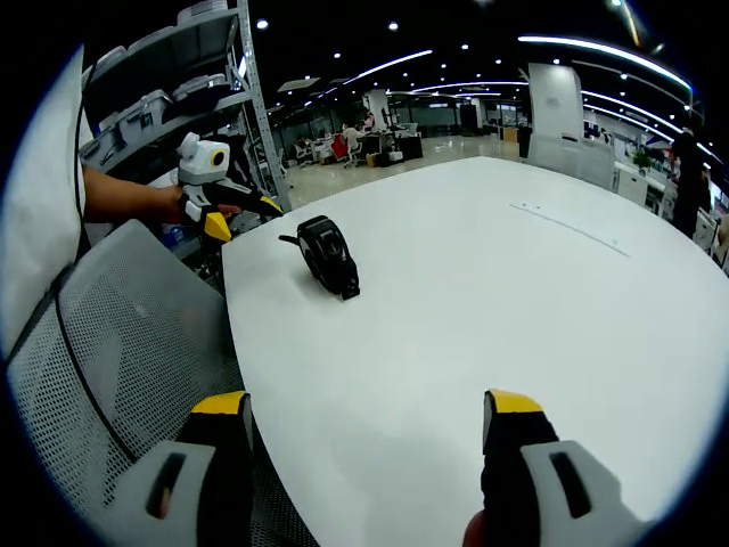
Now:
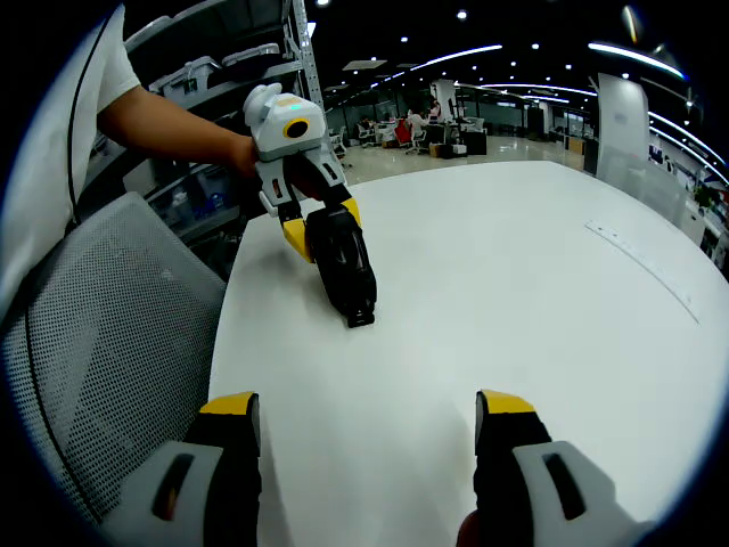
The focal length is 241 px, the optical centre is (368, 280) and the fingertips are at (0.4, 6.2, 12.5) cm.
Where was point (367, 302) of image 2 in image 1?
[352, 280]
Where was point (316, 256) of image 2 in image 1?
[310, 254]
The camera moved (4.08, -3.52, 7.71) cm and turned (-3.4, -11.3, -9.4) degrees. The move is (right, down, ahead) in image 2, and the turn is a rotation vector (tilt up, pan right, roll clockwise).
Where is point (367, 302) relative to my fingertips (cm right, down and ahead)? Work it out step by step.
Same point in image 1: (352, 280)
Lens distortion: small
Corrected for the turn = (352, 280) rotated by (3.4, 11.3, 9.4) degrees = (401, 267)
Parallax in y = 267 - 302 = -35 px
Pixels from centre = 267 - 280 = -13 px
Depth = (focal length × move down - pixels from centre × move ahead) / parallax = (241 × (-3.52) - (-13) × 7.71) / (-35) = (-848.32 - (-100.23)) / (-35) = -748.09 / (-35) = 21.4 cm
Right of the camera = (x - centre x) × depth / focal length = (367 - 368) × 21.4 / 241 = -0.1 cm
Down from the camera = (y - centre y) × depth / focal length = (302 - 280) × 21.4 / 241 = 2.0 cm
From the fingertips = (right, down, depth) - fingertips = (-0.1, 2.0, 21.4) - (0.4, 6.2, 12.5) = (-0.5, -4.2, 8.9) cm
Between the fingers? no
